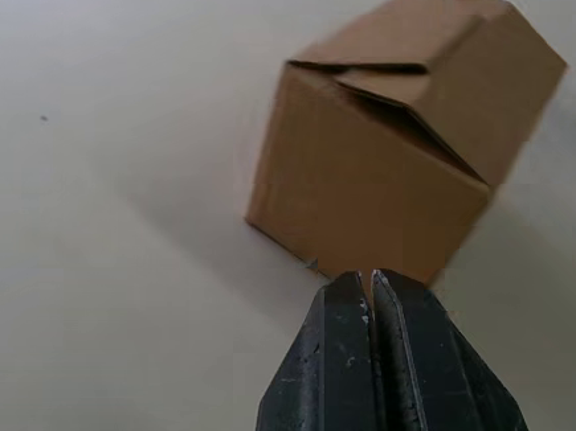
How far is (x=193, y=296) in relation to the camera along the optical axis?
0.16m

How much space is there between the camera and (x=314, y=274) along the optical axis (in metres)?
0.17

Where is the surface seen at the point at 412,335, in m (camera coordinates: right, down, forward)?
(0.016, 0.016, 0.067)

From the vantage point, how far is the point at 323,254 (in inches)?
6.62

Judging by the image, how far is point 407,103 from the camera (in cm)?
12.5

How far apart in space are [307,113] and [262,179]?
1.19 inches

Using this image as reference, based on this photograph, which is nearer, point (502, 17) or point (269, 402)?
point (269, 402)

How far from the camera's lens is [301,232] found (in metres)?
0.17

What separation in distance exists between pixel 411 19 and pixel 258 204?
75mm

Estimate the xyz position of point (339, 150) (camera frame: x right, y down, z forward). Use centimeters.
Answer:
(1.4, -1.8, 14.4)

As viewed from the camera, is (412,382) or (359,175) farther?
(359,175)

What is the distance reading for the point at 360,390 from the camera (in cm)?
6.1

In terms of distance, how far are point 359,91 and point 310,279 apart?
67mm

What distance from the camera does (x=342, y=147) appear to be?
14.4cm

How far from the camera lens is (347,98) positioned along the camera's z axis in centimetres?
13.7

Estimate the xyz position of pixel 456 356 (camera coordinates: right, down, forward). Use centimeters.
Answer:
(2.1, 1.8, 6.4)

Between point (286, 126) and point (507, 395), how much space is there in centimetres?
10.4

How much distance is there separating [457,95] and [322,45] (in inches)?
1.59

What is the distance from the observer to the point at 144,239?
0.17 meters

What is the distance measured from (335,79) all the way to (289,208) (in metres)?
0.04

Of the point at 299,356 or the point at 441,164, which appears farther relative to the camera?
the point at 441,164
